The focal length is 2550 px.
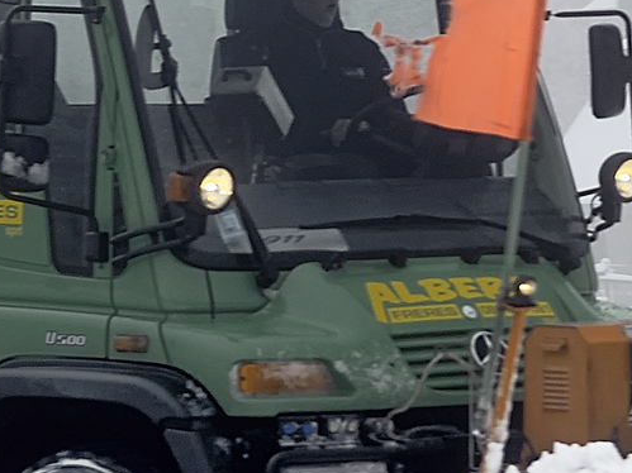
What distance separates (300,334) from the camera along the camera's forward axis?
7075 millimetres

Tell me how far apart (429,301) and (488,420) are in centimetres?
52

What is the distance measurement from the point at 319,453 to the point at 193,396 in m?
0.40

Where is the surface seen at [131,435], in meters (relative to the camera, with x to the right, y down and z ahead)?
(-0.54, 0.58, 7.47)

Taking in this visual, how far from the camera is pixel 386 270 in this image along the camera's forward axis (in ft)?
24.2

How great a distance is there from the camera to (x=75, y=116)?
751cm

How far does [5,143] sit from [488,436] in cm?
175

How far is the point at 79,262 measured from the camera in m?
7.50

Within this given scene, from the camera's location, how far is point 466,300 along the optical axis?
24.3ft

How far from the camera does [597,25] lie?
8190 millimetres

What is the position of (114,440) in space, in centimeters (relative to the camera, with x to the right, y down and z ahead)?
(-59, 60, 750)

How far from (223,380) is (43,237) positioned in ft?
2.99

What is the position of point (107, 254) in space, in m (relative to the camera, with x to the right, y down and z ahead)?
(-0.60, 0.05, 7.41)

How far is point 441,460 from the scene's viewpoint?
7161 mm

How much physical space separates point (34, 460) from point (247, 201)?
112 centimetres

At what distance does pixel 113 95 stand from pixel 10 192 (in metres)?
0.42

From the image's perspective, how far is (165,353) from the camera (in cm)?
721

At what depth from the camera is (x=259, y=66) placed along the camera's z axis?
759 cm
